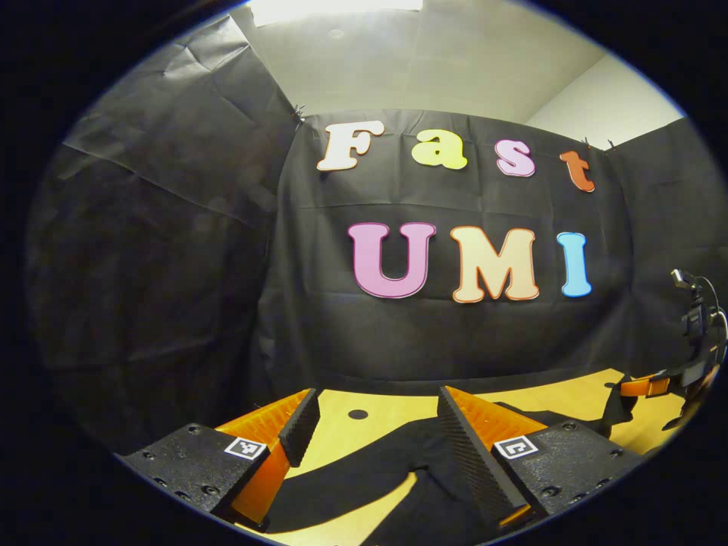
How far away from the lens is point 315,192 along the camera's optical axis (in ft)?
3.027

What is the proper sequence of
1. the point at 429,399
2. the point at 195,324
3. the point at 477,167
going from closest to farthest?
the point at 195,324 → the point at 429,399 → the point at 477,167

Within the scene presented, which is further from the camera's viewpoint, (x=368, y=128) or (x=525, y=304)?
(x=368, y=128)

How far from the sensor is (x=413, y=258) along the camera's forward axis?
0.811 metres

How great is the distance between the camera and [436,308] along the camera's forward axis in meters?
0.776

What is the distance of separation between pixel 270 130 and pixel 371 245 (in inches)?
26.83

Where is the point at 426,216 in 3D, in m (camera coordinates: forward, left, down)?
(0.821, -0.223, -0.232)

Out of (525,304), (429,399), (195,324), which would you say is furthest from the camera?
(525,304)

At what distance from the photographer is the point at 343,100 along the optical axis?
1.719m

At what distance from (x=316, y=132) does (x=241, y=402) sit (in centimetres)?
131.8

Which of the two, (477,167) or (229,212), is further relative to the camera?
(477,167)

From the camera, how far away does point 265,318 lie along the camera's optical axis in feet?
2.725

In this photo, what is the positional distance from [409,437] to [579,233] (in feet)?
3.345

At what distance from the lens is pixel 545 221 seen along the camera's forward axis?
72.2 cm

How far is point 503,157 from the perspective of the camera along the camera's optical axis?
0.786 metres

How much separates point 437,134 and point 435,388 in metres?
1.167

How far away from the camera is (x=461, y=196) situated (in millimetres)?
805

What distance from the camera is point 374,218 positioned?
2.816 feet

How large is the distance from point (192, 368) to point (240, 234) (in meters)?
0.487

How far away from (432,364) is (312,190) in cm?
89.1

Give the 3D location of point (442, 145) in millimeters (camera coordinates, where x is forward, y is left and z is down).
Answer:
(839, -319, -609)

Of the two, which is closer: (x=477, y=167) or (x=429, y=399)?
(x=429, y=399)

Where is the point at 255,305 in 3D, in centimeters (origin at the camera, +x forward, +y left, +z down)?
(80.1, 39.6, 13.0)
